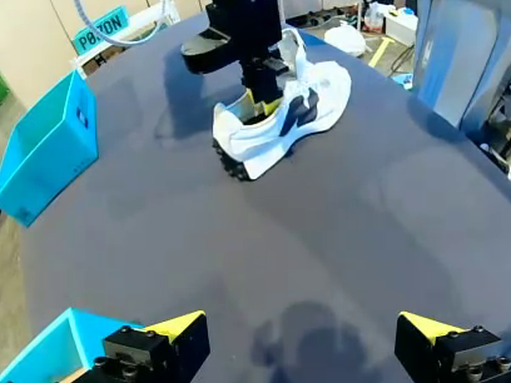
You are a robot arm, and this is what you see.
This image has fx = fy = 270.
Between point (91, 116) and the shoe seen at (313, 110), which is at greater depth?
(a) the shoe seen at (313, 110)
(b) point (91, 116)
b
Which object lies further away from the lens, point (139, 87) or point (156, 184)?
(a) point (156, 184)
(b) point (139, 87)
b
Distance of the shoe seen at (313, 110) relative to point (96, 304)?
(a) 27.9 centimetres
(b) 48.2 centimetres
b
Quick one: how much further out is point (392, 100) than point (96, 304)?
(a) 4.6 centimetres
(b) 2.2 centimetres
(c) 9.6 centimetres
c
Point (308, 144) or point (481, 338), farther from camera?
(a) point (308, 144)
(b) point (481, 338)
a
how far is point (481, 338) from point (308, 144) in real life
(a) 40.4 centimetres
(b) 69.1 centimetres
a
